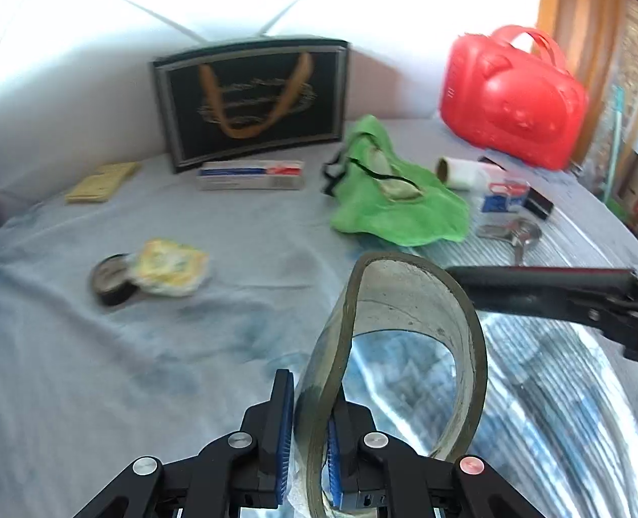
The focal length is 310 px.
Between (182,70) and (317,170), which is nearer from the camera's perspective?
(182,70)

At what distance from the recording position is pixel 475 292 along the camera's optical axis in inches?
6.09

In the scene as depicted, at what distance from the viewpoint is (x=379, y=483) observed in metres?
0.058

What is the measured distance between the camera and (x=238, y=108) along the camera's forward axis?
1.290ft

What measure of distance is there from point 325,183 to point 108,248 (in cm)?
28.4

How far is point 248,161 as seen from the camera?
0.399 metres

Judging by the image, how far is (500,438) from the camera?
0.182 metres

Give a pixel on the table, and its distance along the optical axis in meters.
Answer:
(112, 367), 0.209 meters

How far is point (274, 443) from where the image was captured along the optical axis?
0.222ft

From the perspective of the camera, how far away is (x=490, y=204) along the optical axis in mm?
373

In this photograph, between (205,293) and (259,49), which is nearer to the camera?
(205,293)

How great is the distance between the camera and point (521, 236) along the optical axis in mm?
334

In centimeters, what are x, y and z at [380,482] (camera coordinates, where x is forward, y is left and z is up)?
(5.8, -1.5, -5.1)

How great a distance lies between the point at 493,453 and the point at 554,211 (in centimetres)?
44.0

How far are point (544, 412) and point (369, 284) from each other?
0.725ft

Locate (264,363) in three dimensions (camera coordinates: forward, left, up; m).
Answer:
(0.225, 0.042, -0.079)

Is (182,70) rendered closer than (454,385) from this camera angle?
No

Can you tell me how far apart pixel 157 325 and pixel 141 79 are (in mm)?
422
